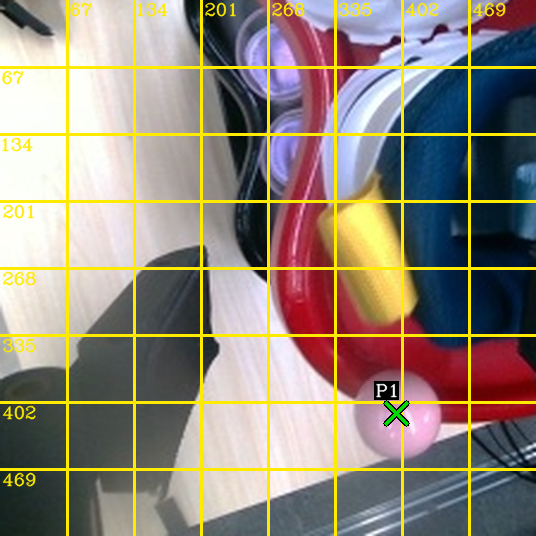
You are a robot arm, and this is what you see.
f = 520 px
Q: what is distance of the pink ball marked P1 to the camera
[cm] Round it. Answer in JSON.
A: {"result_cm": 18}
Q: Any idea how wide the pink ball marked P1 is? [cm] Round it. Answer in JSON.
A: {"result_cm": 3}
